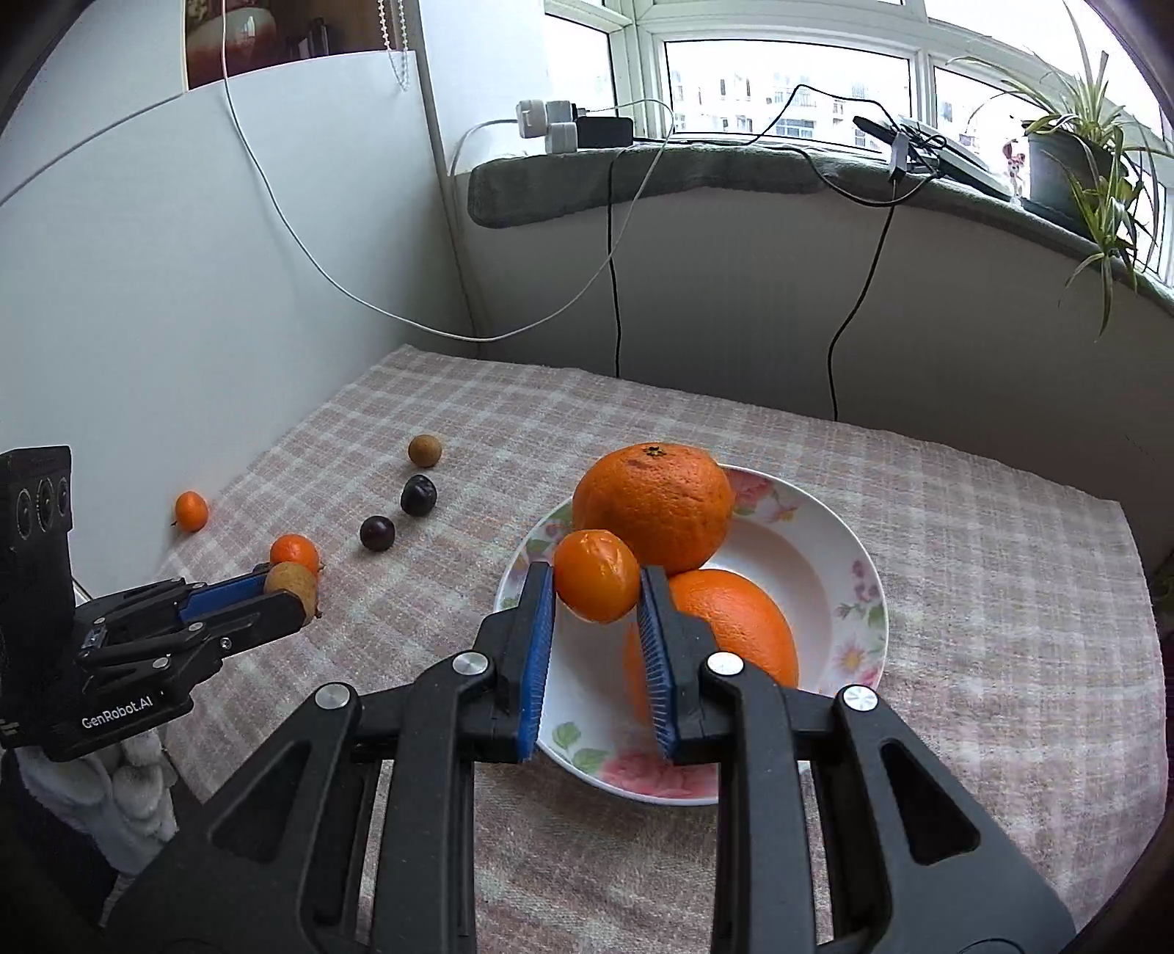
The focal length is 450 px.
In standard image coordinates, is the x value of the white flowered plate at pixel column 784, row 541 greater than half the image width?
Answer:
yes
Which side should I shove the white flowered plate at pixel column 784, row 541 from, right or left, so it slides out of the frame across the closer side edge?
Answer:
left
